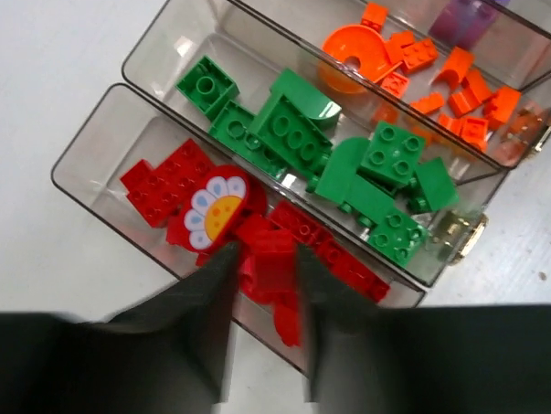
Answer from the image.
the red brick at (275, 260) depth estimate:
14.7 cm.
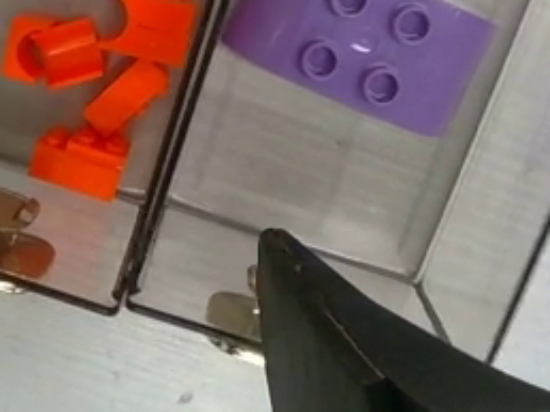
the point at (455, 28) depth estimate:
20.5 cm.
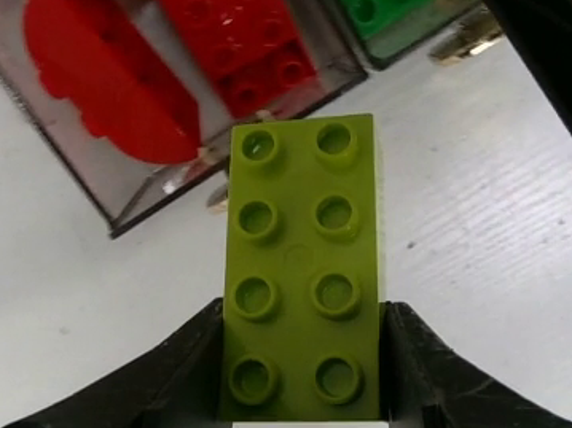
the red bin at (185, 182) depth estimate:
17.3 cm.
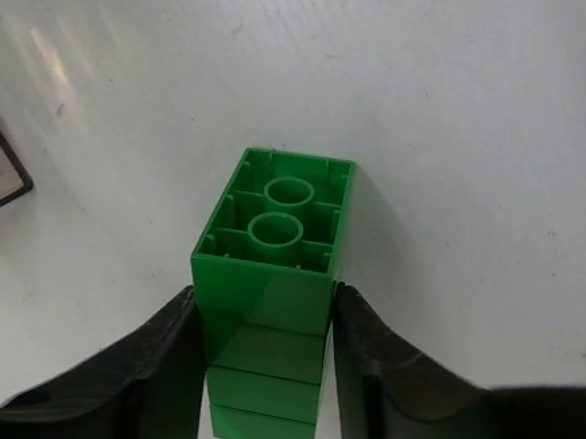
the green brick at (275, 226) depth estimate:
12.9 cm.
